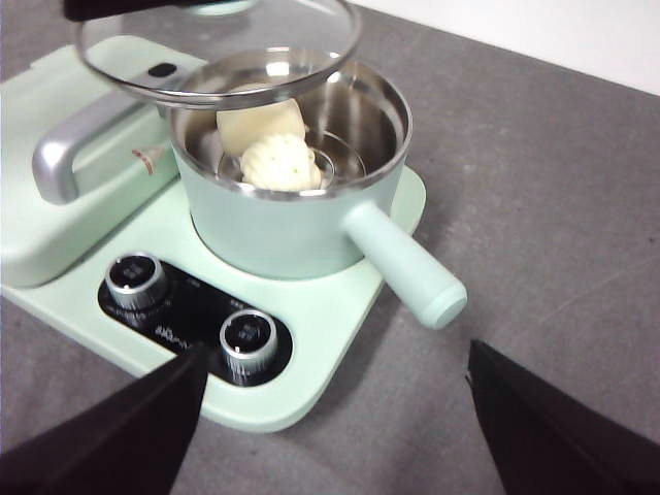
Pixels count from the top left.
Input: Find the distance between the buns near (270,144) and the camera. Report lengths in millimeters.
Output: About 309 millimeters.
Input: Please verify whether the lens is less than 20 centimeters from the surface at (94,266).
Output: Nope.
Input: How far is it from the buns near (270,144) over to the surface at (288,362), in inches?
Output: About 5.6 inches.
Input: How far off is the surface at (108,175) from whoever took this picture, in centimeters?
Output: About 31.8 centimeters.
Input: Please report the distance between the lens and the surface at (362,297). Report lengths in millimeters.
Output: About 315 millimeters.
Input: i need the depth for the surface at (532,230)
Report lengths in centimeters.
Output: About 44.3 centimeters.
